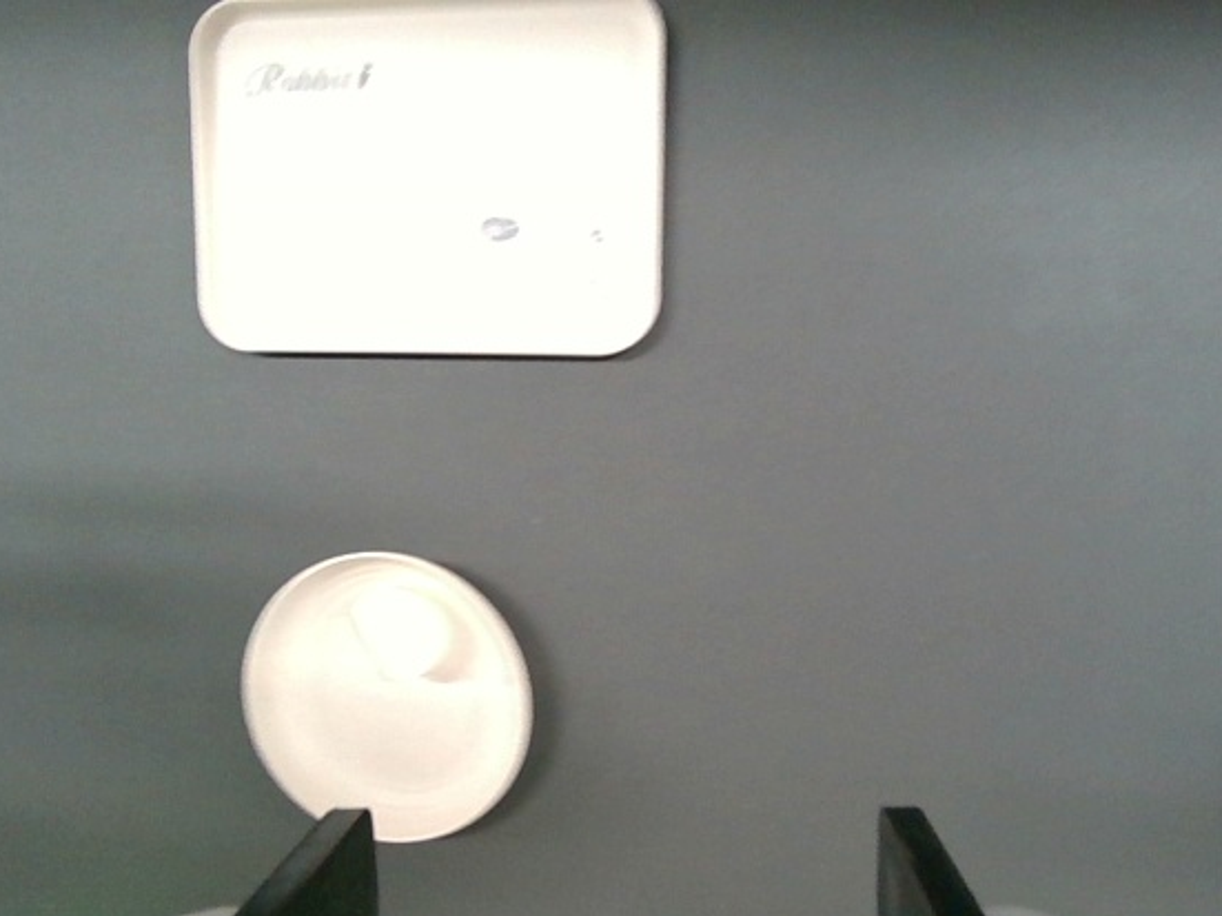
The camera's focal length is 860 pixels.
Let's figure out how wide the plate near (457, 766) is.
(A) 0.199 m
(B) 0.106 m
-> A
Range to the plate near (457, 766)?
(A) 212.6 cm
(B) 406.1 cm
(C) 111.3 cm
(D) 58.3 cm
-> D
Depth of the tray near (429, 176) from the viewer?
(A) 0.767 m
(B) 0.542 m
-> B
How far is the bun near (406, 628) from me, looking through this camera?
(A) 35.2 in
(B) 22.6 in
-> B
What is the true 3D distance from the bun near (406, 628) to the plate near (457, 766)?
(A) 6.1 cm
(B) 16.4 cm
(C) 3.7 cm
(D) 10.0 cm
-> D
